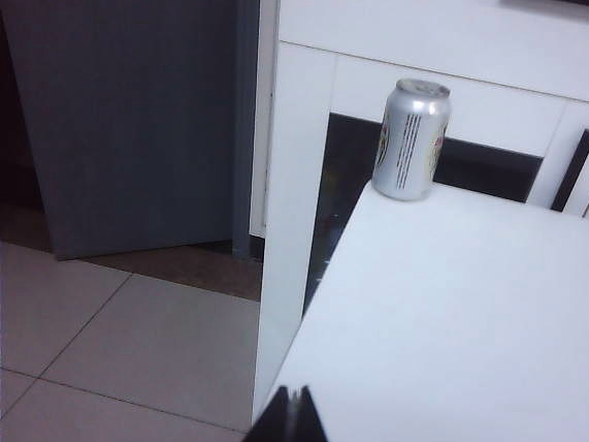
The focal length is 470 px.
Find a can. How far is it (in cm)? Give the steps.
Position in the image: (412, 139)
Edge pixels: (400, 199), (423, 80)
Size in pixels = √((423 − 400)² + (199 − 80)²) = 121 px
Real size ≈ 12.2 cm
Distance from the camera = focal length × real size ÷ size in pixels = 470 × 12.2 ÷ 121 = 47.4 cm
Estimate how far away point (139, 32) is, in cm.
119.9
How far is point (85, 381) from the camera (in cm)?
116.6
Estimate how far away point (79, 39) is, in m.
1.160
